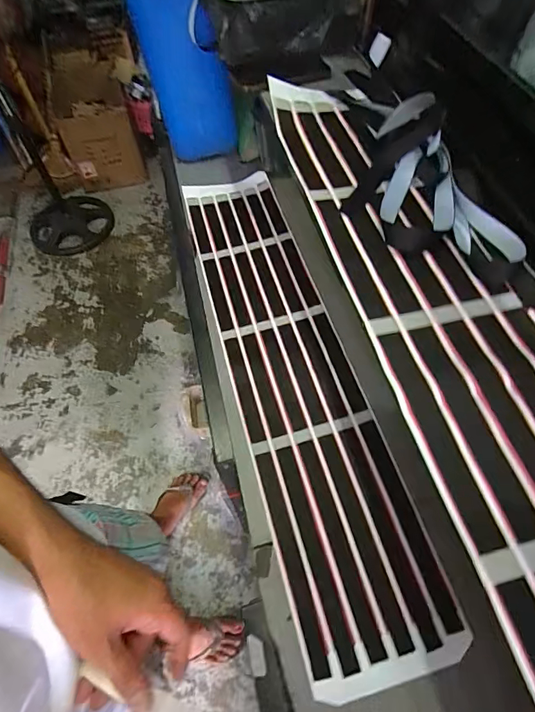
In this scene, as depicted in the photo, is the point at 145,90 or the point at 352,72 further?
the point at 145,90

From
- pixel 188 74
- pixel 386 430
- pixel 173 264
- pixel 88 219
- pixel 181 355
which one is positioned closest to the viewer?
pixel 386 430

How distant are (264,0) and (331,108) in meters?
0.21

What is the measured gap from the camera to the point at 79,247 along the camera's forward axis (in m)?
2.06

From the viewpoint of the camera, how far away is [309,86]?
0.69 m

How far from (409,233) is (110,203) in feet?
6.99

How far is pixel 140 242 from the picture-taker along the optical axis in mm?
2050

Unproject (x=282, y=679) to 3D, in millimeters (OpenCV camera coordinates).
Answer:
(19, 404, 506)

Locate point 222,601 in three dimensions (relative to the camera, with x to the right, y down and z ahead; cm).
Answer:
(-13.6, 74.9, 123.7)

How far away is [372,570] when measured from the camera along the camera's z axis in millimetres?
568

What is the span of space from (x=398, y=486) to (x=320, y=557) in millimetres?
155

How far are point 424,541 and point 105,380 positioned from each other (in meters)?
1.41

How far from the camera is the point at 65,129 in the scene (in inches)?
86.96

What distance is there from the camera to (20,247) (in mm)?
2042

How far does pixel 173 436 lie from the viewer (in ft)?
4.94

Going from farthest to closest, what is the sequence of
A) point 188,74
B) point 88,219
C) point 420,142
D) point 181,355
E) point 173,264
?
point 88,219 → point 173,264 → point 181,355 → point 188,74 → point 420,142

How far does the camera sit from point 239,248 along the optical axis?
89.6 cm

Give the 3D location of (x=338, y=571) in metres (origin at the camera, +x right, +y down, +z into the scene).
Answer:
(0.099, 0.303, 0.569)

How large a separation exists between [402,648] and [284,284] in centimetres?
62.4

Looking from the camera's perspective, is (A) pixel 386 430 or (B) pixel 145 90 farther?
(B) pixel 145 90

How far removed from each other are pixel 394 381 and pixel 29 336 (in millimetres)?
1825

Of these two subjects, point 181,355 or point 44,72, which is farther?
point 44,72

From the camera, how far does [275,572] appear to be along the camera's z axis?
1.829 ft
